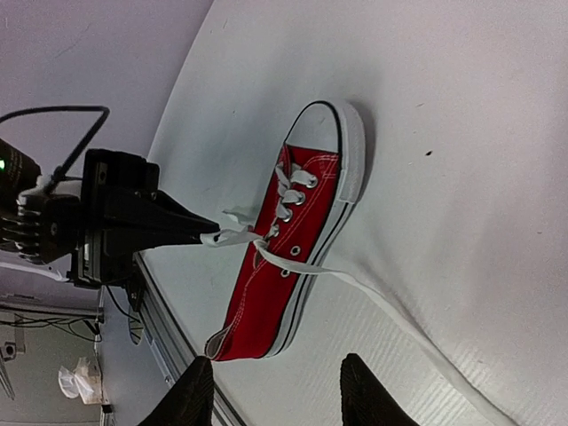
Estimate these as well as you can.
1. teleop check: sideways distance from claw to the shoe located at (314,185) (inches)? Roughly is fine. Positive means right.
+1
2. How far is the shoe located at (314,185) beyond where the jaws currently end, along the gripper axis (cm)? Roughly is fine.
15
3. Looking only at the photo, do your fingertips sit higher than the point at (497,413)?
yes
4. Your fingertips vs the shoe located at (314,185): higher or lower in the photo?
lower
